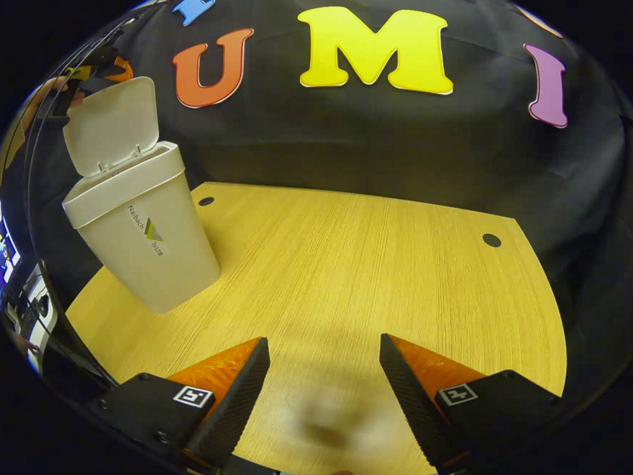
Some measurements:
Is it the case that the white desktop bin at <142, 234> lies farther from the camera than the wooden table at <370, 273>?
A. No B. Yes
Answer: A
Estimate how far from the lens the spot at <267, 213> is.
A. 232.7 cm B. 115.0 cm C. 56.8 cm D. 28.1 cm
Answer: C
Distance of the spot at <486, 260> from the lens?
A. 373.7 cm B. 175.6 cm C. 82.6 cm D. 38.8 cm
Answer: D
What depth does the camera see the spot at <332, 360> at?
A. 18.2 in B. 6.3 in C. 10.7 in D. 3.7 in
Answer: C
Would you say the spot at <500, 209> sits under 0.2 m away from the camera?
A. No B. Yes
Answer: A
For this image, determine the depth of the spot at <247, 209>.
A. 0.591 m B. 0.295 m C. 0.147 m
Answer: A
